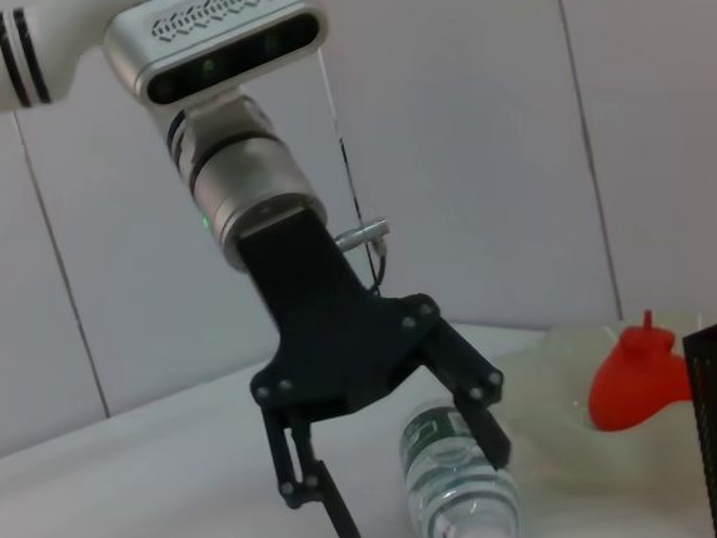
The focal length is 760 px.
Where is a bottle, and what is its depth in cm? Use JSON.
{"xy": [467, 512], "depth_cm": 37.7}
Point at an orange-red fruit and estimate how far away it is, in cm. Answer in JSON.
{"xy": [633, 383], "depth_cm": 48.3}
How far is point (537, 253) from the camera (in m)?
0.814
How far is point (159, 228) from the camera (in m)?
0.926
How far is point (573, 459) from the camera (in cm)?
46.9
